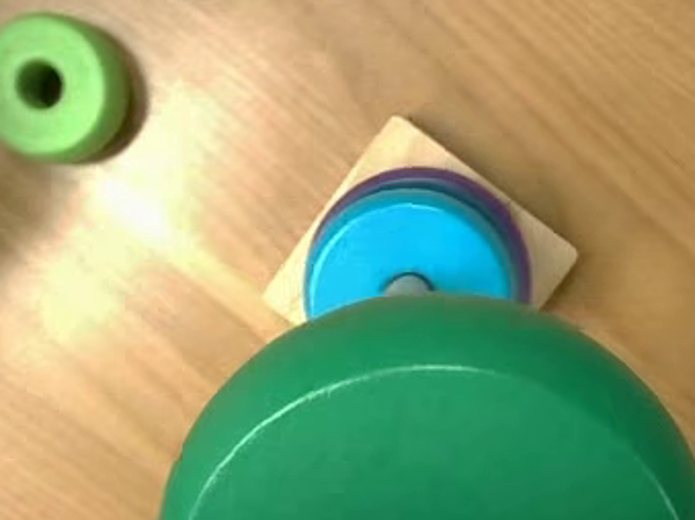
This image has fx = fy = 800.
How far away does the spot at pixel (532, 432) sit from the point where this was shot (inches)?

Roughly 3 in.

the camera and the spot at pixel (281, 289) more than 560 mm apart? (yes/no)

No.

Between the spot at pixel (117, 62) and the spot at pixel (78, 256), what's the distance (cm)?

Roughly 8 cm in a straight line.

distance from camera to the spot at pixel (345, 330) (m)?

Estimated at 0.08 m.

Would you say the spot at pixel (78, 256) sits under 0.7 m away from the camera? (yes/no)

Yes.

